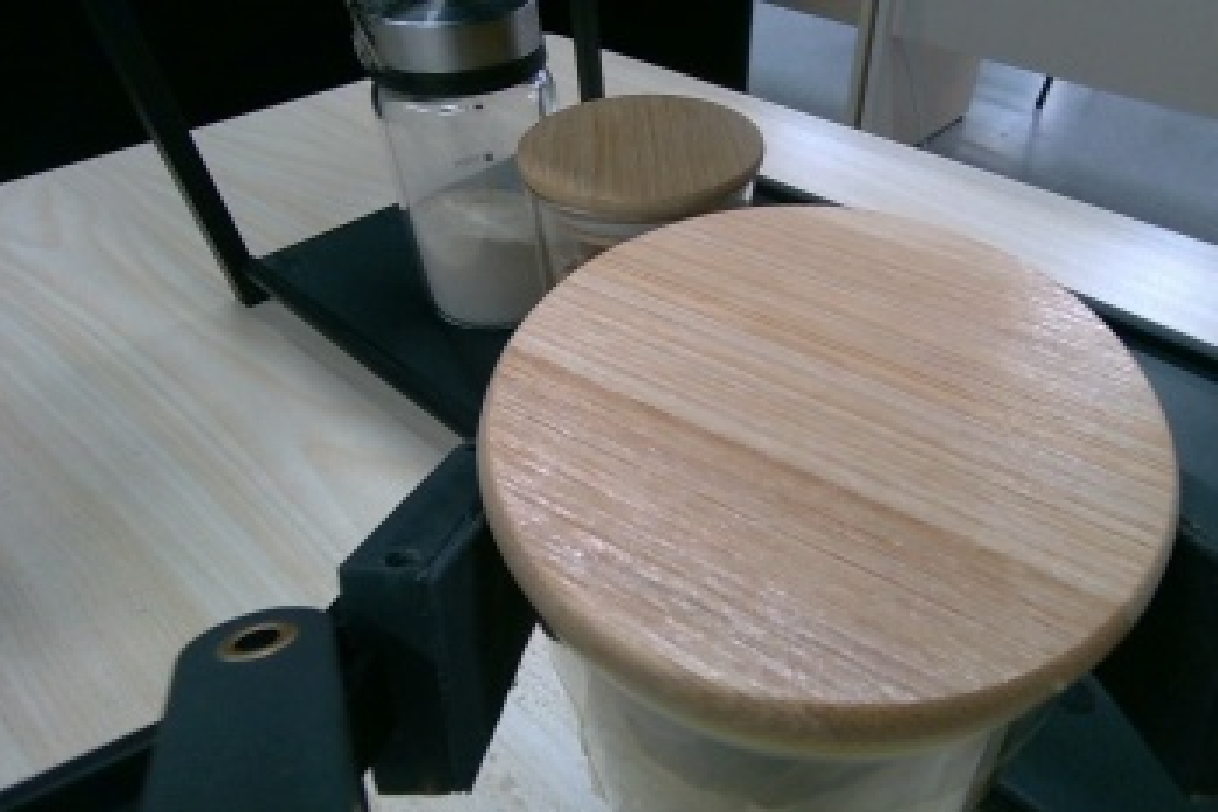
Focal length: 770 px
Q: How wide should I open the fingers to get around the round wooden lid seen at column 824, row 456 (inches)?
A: Maybe 2.1 inches.
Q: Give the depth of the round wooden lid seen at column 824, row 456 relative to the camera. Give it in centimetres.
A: 6.0 centimetres, roughly.
